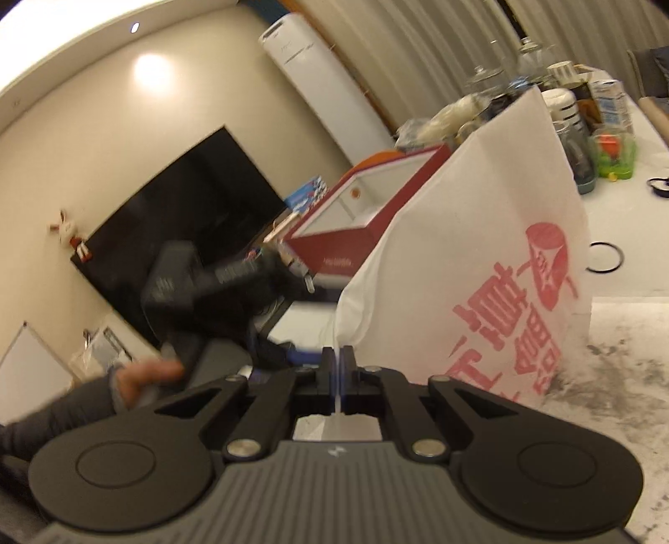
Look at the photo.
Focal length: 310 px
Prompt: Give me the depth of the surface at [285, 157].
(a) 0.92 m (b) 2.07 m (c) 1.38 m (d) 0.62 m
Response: b

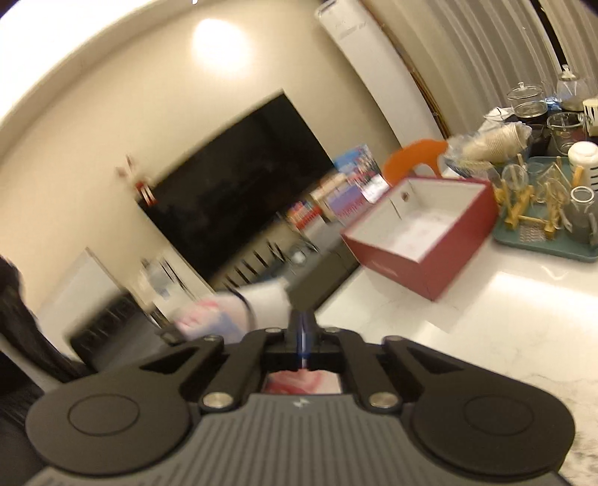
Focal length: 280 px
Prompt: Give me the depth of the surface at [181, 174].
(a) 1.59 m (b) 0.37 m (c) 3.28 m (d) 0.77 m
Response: a

